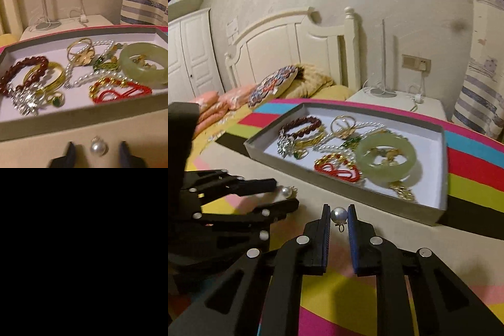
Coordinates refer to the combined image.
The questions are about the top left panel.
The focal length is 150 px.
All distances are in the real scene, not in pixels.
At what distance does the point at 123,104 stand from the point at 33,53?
0.194 m

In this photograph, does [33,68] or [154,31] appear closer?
[33,68]

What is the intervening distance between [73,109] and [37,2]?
3.085 feet

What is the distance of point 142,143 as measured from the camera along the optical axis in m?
0.121

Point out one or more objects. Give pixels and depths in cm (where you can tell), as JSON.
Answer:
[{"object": "bangle", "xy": [148, 62]}, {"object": "box", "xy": [74, 121], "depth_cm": 13.1}]

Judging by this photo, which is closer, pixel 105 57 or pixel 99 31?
pixel 105 57

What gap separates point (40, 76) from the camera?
0.662 ft

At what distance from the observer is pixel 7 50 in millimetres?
239

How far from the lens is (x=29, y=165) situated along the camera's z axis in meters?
0.114

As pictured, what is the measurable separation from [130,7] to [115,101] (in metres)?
0.707

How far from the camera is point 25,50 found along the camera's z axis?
25.1 cm

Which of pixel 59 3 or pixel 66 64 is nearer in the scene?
pixel 66 64

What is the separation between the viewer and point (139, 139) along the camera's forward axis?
0.411 ft

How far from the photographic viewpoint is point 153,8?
24.67 inches

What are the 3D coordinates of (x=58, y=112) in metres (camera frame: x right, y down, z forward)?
(-0.021, 0.023, 0.120)

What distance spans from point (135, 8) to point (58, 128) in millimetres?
720

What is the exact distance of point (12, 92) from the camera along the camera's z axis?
0.170m

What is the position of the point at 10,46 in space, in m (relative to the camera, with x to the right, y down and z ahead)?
(-0.130, -0.071, 0.239)
